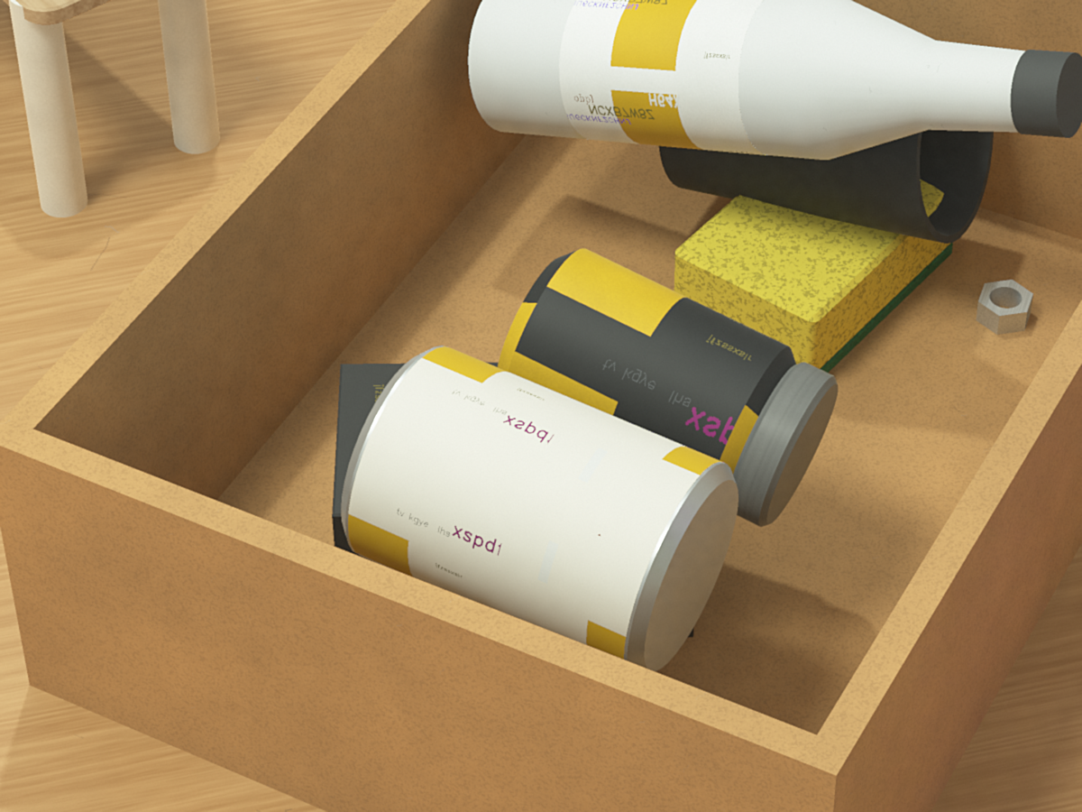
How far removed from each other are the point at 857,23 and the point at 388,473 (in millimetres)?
263

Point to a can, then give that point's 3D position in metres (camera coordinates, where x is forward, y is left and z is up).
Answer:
(538, 506), at (0.967, 0.001, -0.031)

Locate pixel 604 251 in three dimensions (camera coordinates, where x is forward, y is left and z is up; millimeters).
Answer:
(1246, -25, 62)

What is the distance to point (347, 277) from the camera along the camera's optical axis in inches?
46.70

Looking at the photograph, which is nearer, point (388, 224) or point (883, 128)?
point (883, 128)

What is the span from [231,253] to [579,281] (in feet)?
0.428

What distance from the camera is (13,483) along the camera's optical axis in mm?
1011

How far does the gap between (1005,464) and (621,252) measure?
29.0 centimetres

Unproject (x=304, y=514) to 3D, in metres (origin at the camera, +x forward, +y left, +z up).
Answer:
(1.141, 0.087, -0.040)

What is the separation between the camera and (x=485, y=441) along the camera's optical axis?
3.207 ft

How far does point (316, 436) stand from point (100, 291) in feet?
0.409

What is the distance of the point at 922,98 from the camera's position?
1.105m

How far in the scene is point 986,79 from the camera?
1.093 meters

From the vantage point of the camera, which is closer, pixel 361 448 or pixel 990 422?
pixel 361 448

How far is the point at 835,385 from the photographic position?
1.047 metres

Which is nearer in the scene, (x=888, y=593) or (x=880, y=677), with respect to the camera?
(x=880, y=677)

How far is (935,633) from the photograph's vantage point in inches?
37.71

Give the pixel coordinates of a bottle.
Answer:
(752, 76)

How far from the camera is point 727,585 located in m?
1.113
